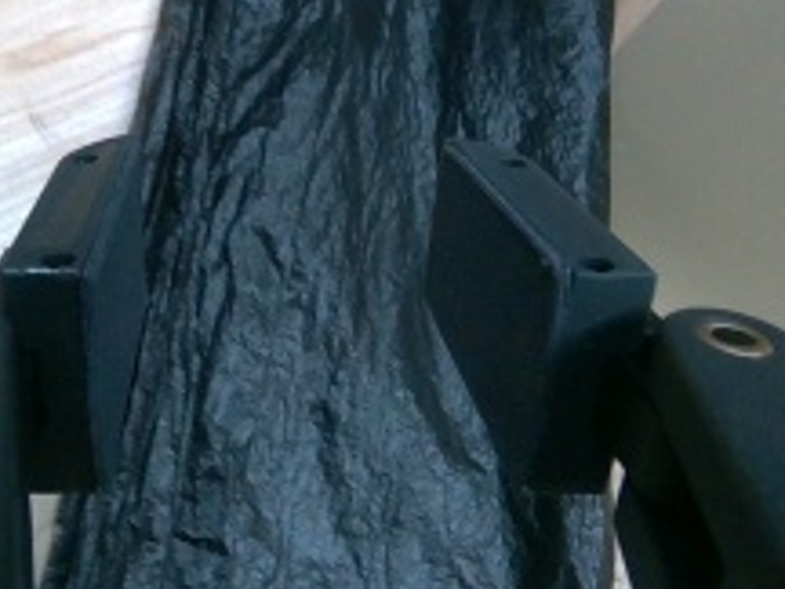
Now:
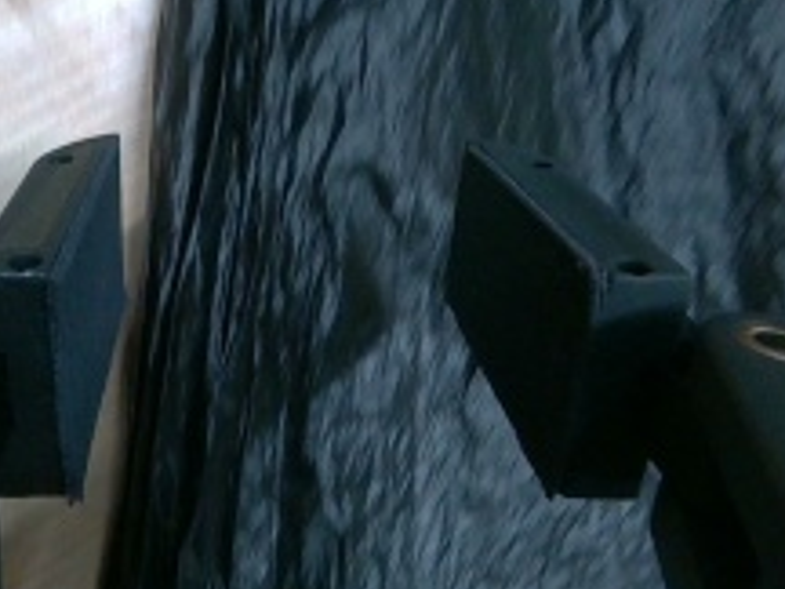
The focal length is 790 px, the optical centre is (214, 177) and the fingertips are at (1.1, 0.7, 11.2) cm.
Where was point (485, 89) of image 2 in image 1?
[356, 180]
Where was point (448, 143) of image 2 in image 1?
[320, 216]
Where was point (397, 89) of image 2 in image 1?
[285, 178]
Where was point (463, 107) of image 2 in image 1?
[335, 193]
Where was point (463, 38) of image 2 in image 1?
[338, 146]
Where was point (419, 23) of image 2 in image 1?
[303, 136]
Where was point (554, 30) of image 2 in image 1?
[415, 141]
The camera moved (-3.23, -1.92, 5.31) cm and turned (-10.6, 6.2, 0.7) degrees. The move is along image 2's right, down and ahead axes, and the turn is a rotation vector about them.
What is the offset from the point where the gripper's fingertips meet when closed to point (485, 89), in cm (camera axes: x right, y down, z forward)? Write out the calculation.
Match in image 1: (356, 180)
Lens distortion: small
Corrected for the turn = (356, 180) rotated by (10.6, -6.2, -0.7) degrees = (270, 32)
Shift in x = 270 − 485 = -215 px
Pixels from centre = 270 − 214 = 56 px
Depth = (focal length × move right − pixels from centre × move ahead) ÷ shift = (790 × (-3.23) − 56 × 5.31) ÷ (-215) = (-2551.7 − 297.36) ÷ (-215) = -2849.06 ÷ (-215) = 13.3 cm
Right of the camera = (x − centre x) × depth ÷ focal length = (485 − 214) × 13.3 ÷ 790 = 4.6 cm
Down from the camera = (y − centre y) × depth ÷ focal length = (89 − 177) × 13.3 ÷ 790 = -1.5 cm
Offset = (right, down, depth) − fingertips = (4.6, -1.5, 13.3) − (1.1, 0.7, 11.2) = (3.5, -2.2, 2.1) cm
Would the fingertips close on that exact spot? no
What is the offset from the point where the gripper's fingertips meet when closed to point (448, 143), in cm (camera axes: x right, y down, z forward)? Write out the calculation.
Match in image 1: (320, 216)
Lens distortion: small
Corrected for the turn = (320, 216) rotated by (10.6, -6.2, -0.7) degrees = (234, 69)
Shift in x = 234 − 448 = -214 px
Pixels from centre = 234 − 214 = 20 px
Depth = (focal length × move right − pixels from centre × move ahead) ÷ shift = (790 × (-3.23) − 20 × 5.31) ÷ (-214) = (-2551.7 − 106.2) ÷ (-214) = -2657.9 ÷ (-214) = 12.4 cm
Right of the camera = (x − centre x) × depth ÷ focal length = (448 − 214) × 12.4 ÷ 790 = 3.7 cm
Down from the camera = (y − centre y) × depth ÷ focal length = (143 − 177) × 12.4 ÷ 790 = -0.5 cm
Offset = (right, down, depth) − fingertips = (3.7, -0.5, 12.4) − (1.1, 0.7, 11.2) = (2.6, -1.2, 1.2) cm
Would the fingertips close on that exact spot? maybe
